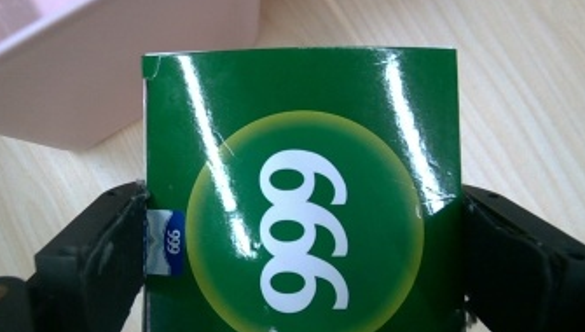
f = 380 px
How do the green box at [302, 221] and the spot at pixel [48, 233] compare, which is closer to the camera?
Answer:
The green box at [302, 221] is nearer the lens.
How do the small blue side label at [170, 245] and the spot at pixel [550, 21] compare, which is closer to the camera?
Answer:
The small blue side label at [170, 245] is nearer the lens.
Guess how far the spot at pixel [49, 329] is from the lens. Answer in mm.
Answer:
I'd estimate 59 millimetres.
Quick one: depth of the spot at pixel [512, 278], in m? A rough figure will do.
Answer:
Estimated at 0.07 metres.
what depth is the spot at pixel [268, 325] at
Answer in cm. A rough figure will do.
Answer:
Depth: 8 centimetres.
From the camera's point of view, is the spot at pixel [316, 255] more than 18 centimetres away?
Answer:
No
